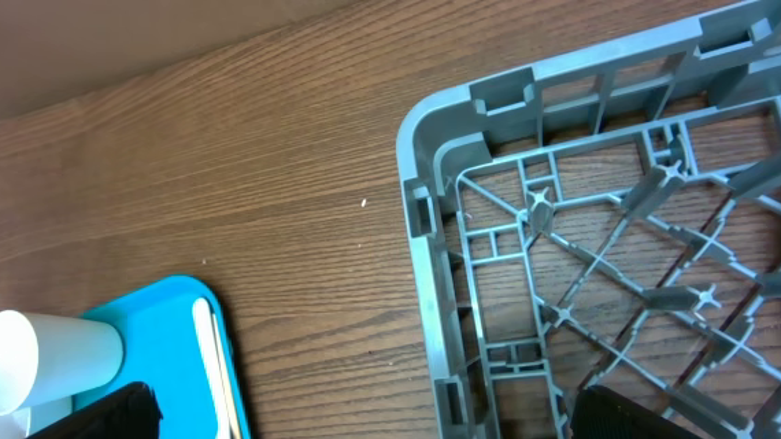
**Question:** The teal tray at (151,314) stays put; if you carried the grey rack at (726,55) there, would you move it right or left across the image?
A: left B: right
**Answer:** A

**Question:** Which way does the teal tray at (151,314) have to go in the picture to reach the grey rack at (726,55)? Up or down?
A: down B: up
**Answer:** B

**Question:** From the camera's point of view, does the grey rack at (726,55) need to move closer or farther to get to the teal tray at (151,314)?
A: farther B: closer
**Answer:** A

